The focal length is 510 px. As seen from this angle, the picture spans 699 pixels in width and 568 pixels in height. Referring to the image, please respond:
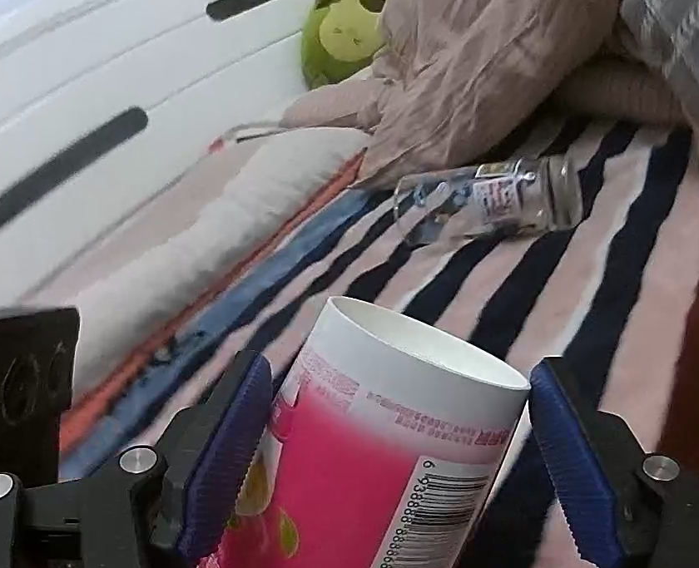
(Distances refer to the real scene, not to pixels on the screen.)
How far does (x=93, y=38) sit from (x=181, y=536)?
1.077 m

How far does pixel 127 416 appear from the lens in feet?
1.432

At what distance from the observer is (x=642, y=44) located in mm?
323

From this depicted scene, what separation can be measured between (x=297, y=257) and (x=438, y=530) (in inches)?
18.48

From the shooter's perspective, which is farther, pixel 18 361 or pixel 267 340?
pixel 267 340

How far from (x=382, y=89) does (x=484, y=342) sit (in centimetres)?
57.8

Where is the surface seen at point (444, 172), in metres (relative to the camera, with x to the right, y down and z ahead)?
(0.076, -0.089, 0.401)

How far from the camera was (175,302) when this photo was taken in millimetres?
533

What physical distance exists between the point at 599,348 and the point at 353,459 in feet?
0.574

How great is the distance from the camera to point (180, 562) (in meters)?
0.073

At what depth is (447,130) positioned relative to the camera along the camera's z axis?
0.519 m

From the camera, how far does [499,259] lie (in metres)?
0.362

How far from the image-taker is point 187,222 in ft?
2.167

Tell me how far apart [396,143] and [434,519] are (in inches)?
20.25

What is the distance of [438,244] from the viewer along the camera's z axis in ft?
1.402

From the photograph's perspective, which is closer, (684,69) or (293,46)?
(684,69)

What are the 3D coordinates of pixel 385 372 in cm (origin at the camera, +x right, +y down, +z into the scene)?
(0.7, 1.8, 10.2)

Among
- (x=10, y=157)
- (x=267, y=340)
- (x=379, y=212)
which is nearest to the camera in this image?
(x=267, y=340)

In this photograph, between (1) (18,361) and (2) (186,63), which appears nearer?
(1) (18,361)

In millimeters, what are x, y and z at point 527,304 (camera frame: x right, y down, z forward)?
(109, 14, 301)

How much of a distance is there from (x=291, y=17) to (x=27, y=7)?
65.8cm

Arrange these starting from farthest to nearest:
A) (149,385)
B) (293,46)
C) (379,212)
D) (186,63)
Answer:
(293,46), (186,63), (379,212), (149,385)

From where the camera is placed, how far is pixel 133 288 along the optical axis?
20.27 inches
